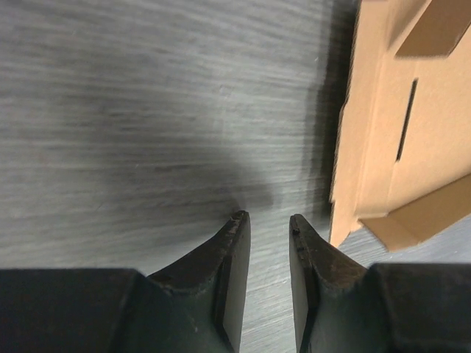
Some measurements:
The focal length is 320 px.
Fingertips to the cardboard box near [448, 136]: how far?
6.0in

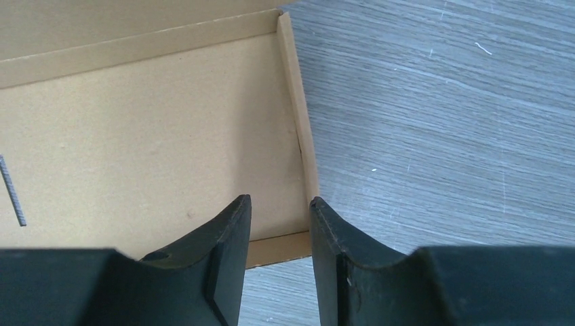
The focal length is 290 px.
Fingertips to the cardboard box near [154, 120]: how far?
3.9in

